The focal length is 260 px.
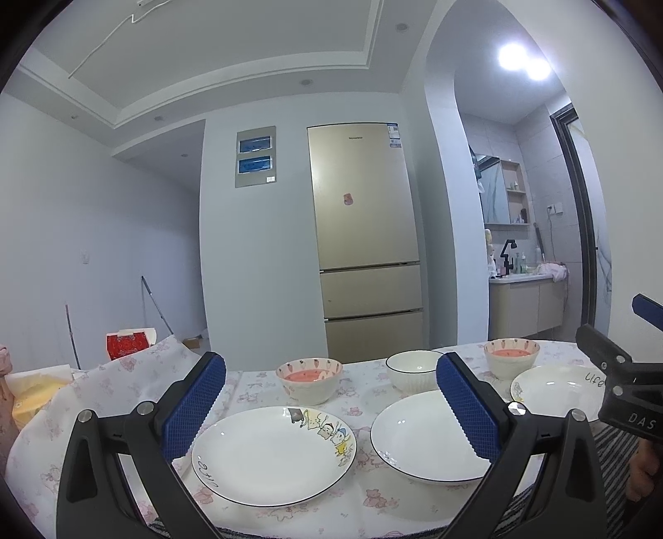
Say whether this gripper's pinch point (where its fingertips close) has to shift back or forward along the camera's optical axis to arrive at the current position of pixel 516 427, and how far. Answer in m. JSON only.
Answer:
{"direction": "back", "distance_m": 0.079}

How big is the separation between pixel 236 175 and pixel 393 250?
128.2 cm

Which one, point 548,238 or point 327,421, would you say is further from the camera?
point 548,238

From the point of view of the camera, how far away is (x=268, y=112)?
1687mm

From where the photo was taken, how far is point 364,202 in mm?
1225

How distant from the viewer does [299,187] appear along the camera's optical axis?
1.715 m

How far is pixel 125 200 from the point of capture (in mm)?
1985

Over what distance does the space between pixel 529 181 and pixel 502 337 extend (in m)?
1.519

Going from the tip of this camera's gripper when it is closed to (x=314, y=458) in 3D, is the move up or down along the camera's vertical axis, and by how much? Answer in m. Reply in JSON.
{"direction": "down", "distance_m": 0.180}

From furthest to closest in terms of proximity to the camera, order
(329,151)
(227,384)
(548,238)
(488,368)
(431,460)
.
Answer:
1. (548,238)
2. (329,151)
3. (227,384)
4. (488,368)
5. (431,460)

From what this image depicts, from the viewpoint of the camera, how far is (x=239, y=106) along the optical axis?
1.678 m

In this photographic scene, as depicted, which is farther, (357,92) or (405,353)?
(357,92)

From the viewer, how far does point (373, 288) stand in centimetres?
124.0

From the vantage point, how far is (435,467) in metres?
0.204

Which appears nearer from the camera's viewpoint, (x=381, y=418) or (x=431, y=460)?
(x=431, y=460)

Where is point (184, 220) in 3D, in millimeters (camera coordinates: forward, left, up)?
(3222, 2167, 859)

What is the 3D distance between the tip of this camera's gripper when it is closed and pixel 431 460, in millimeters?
222

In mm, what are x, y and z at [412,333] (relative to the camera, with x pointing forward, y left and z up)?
(1250, -418, -283)

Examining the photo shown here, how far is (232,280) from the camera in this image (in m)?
1.729

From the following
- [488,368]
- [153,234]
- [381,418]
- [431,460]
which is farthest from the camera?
[153,234]

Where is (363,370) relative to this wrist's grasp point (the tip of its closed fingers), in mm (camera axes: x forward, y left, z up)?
(412, -72, -171)

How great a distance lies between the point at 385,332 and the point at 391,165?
34.19 inches

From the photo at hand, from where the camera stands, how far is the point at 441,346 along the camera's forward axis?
5.062 ft

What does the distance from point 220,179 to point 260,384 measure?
1.702 meters

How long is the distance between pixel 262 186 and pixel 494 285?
1714 mm

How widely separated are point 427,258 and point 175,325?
304.9cm

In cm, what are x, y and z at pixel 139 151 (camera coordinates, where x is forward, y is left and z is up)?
(183.8, 201.2, 133.7)
